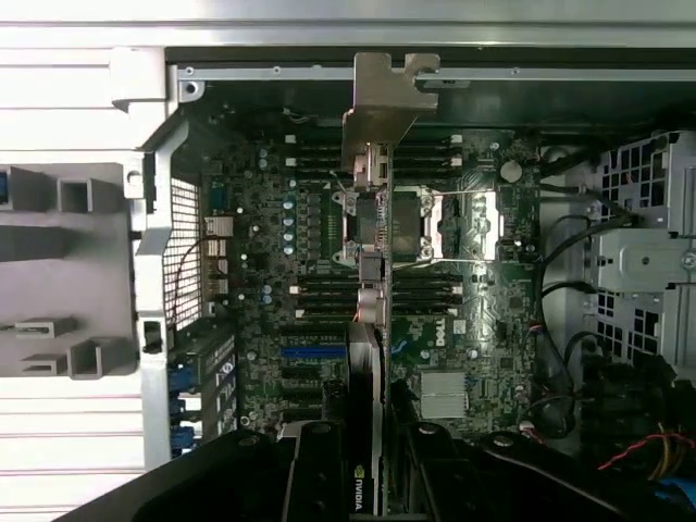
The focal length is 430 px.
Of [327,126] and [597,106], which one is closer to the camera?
[597,106]

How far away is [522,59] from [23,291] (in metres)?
0.472

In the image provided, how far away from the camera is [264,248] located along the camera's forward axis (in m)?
0.399

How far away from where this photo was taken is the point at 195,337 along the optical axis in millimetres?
330

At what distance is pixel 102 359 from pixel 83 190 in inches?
6.03

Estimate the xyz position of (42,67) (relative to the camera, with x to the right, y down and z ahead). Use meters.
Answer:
(-0.291, -0.190, 0.405)

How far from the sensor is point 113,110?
0.408 metres

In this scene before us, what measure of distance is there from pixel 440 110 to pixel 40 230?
0.364 m

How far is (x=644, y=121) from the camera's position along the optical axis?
0.365 meters

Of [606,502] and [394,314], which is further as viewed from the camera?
[394,314]

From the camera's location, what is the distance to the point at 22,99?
1.336 ft

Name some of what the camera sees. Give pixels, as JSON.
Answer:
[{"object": "gpu", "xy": [372, 273]}]

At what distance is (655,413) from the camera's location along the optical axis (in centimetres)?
32.9

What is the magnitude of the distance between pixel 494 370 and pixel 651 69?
0.271m

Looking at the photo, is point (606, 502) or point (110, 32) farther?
point (110, 32)

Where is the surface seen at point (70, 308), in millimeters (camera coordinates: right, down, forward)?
(-271, 41, 415)

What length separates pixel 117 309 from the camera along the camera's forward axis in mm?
416

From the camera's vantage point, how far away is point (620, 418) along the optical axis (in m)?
0.336
